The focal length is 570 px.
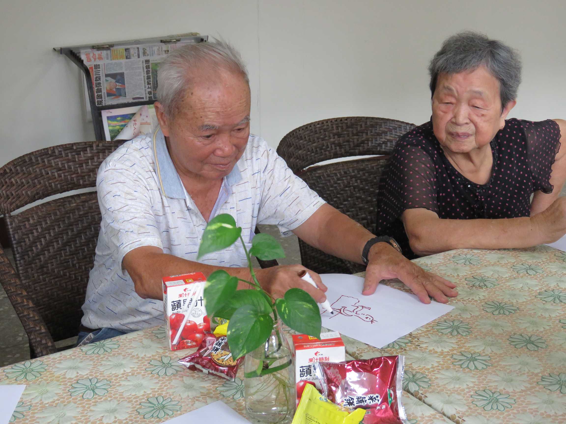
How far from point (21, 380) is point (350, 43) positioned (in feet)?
11.6

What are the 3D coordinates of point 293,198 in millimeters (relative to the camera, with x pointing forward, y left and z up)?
(1717, -33, 41)

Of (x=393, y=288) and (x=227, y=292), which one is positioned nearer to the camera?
(x=227, y=292)

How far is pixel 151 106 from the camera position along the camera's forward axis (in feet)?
10.5

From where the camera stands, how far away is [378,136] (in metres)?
2.09

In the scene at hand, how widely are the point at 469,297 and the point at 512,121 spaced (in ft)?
3.01

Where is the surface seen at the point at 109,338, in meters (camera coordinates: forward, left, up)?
(1.16, 0.35, -0.26)

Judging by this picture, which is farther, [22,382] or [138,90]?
[138,90]

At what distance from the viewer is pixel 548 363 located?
1.03m

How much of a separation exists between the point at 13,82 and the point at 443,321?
281cm

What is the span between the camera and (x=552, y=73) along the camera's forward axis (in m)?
5.05

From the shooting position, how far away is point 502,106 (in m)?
1.77

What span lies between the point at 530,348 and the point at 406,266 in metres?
0.34

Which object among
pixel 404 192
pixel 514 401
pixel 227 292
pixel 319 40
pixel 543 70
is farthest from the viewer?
pixel 543 70

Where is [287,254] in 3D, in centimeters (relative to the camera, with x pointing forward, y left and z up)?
(339, -3, -25)

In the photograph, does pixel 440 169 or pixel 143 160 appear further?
pixel 440 169

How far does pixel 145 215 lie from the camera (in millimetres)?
1421

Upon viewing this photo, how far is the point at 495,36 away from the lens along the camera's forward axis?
4715mm

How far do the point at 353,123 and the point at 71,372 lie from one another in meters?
1.35

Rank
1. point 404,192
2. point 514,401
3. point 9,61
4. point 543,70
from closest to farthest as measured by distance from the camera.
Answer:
point 514,401 → point 404,192 → point 9,61 → point 543,70

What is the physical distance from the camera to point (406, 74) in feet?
14.3

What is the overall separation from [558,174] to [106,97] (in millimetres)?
2261

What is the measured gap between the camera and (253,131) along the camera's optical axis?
386cm
